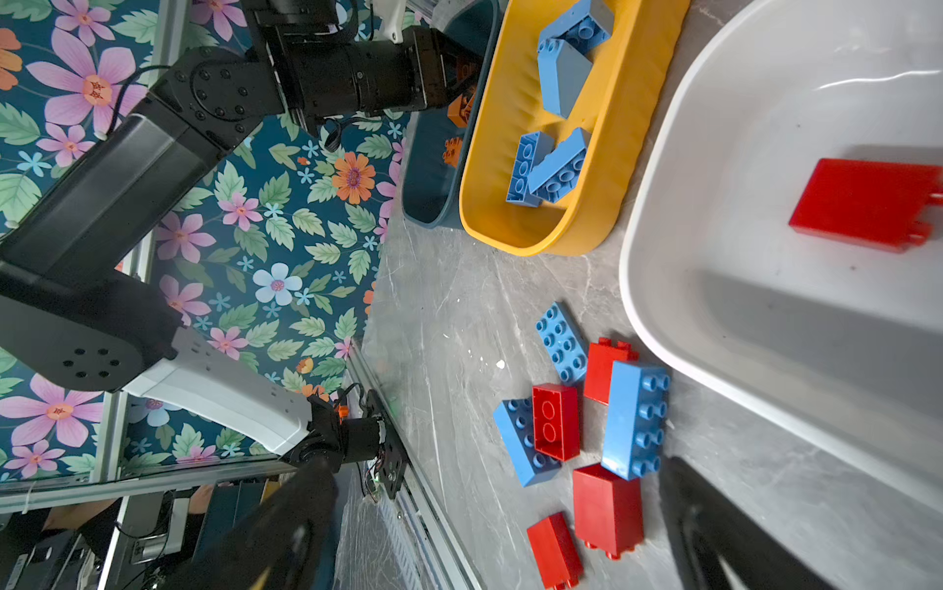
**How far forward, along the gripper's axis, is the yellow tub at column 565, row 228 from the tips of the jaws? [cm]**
15.2 cm

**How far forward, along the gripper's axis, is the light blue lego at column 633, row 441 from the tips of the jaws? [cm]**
7.8 cm

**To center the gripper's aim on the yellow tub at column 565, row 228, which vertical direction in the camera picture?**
up

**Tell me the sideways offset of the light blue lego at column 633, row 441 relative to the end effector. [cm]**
right 8.8 cm

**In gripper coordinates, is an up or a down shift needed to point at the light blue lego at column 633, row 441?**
down

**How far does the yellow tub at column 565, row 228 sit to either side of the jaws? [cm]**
right 5.1 cm

